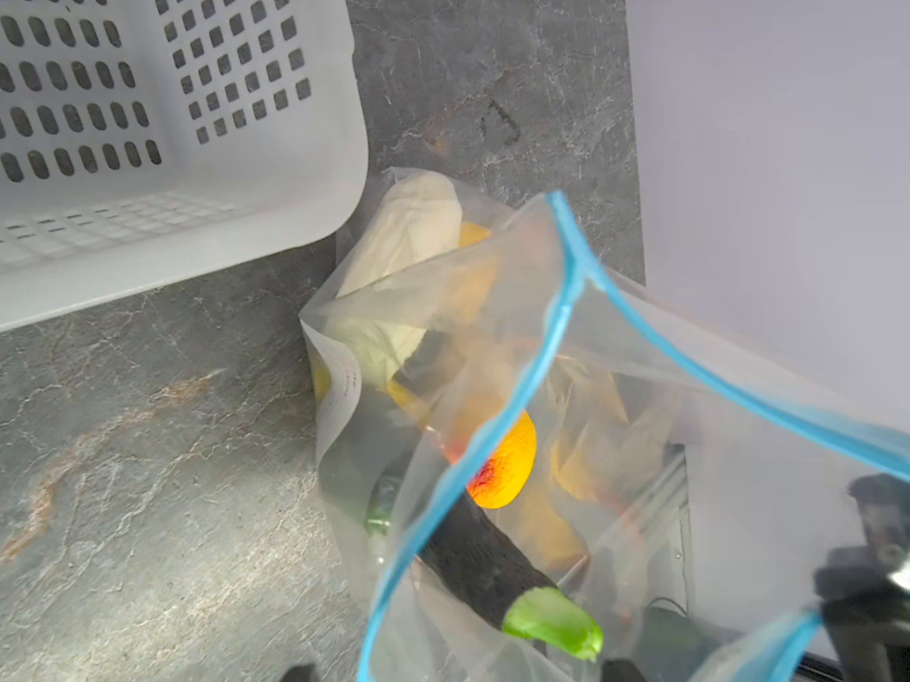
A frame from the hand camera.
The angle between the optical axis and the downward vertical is 45°.
